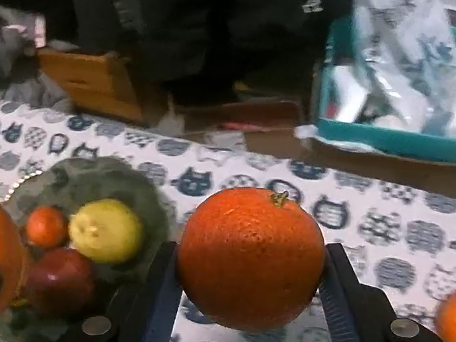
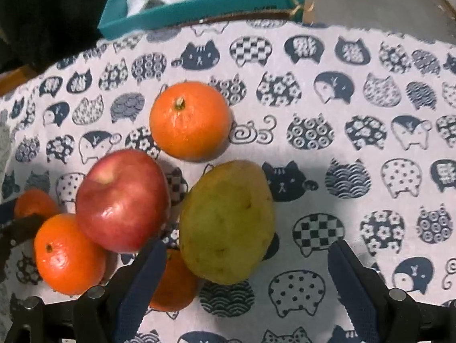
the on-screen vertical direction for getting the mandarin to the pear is up
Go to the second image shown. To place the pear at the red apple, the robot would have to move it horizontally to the left in the image.
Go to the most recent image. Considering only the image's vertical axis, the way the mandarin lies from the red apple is down.
